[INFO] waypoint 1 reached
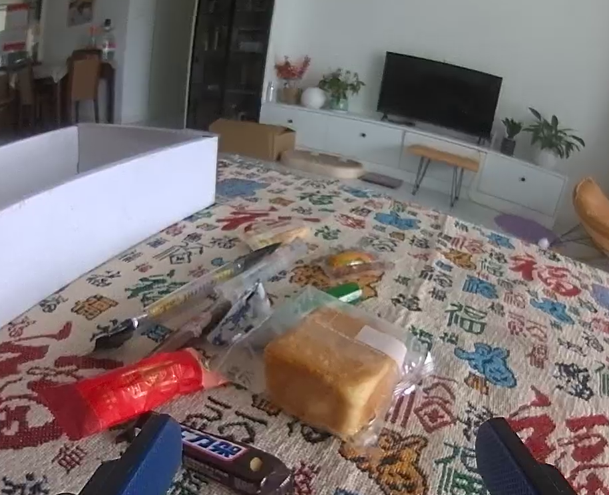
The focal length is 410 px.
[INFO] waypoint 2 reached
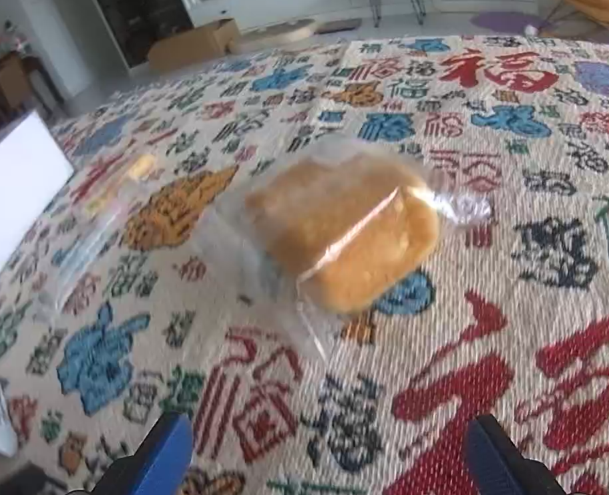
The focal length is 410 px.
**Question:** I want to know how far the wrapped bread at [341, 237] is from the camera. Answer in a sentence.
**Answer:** The distance between the lens and the wrapped bread at [341, 237] is 0.16 m.

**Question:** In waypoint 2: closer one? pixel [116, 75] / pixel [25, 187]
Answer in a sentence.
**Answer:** Of pixel [25, 187] and pixel [116, 75], the one nearer the lens is pixel [25, 187].

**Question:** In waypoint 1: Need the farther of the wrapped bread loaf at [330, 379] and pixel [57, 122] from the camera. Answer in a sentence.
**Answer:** For the wrapped bread loaf at [330, 379] versus pixel [57, 122], the deeper object is pixel [57, 122].

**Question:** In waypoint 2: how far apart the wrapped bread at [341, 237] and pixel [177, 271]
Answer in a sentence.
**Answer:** The Euclidean distance from the wrapped bread at [341, 237] to pixel [177, 271] measures 0.13 m.

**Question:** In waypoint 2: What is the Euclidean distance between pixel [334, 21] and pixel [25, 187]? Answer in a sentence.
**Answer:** The distance separating pixel [334, 21] and pixel [25, 187] is roughly 2.54 m.

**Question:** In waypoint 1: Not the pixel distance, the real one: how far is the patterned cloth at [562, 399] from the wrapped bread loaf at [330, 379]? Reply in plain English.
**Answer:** Straight-line distance, the patterned cloth at [562, 399] to the wrapped bread loaf at [330, 379]: 0.22 m.

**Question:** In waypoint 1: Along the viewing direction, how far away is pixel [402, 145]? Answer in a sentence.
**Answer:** The distance between the camera and pixel [402, 145] comes out to 2.80 m.

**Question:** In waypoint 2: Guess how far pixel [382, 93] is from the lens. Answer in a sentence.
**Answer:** Seen from the camera, pixel [382, 93] lies at a depth of 0.35 m.

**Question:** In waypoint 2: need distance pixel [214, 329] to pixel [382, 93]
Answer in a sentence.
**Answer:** The real-world distance between pixel [214, 329] and pixel [382, 93] is approximately 0.26 m.

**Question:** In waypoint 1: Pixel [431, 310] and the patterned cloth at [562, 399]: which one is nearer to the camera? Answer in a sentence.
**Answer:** Of pixel [431, 310] and the patterned cloth at [562, 399], the camera is closer to the patterned cloth at [562, 399].

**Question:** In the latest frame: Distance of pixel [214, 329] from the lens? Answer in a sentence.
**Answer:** The distance between the camera and pixel [214, 329] comes out to 0.21 m.

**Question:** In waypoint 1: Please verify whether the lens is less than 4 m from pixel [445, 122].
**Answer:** yes

